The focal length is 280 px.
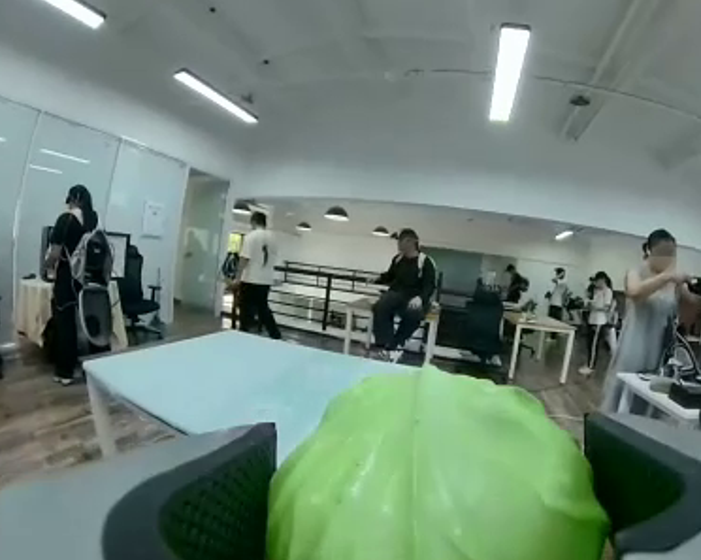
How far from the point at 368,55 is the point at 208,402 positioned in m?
3.71

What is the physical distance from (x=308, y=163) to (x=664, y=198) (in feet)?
17.79

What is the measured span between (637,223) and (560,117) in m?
1.83

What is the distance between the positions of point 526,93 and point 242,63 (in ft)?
11.96

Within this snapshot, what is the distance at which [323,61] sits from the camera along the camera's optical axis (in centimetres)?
316.3

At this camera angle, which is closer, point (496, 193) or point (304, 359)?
point (304, 359)

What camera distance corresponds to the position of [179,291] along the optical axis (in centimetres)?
514.8

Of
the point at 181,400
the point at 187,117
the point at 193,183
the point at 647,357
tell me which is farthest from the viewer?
the point at 193,183

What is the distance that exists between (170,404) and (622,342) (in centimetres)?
215.0

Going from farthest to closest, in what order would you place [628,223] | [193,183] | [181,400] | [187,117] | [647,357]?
[193,183] > [187,117] > [628,223] > [647,357] > [181,400]

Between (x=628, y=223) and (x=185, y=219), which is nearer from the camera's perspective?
(x=628, y=223)

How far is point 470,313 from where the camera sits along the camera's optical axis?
10.749 feet

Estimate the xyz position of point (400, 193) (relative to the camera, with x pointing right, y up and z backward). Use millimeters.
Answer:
(665, 1223, -3857)

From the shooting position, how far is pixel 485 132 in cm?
335.2

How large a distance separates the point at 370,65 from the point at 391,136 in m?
1.05

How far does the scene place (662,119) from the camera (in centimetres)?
179.1

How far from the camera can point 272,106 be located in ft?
14.05

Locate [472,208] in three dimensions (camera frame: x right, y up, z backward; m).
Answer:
(1.581, 0.980, -3.479)

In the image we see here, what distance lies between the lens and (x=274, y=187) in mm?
4650

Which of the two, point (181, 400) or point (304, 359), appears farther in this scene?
point (304, 359)

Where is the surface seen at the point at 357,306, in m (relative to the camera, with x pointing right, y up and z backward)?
(0.066, -0.286, -3.103)

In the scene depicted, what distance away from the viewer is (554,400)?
2274mm

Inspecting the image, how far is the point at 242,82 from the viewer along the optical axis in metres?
3.73
